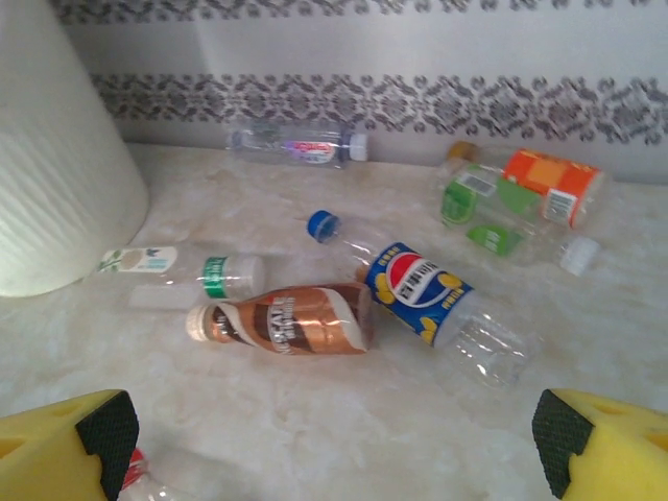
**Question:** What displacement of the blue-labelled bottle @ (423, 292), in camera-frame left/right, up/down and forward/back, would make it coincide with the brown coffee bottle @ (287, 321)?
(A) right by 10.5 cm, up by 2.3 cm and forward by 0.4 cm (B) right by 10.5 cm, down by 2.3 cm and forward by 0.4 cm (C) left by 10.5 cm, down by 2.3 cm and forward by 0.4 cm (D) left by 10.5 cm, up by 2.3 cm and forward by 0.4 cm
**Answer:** (C)

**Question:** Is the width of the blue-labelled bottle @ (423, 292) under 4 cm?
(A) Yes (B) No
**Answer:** (B)

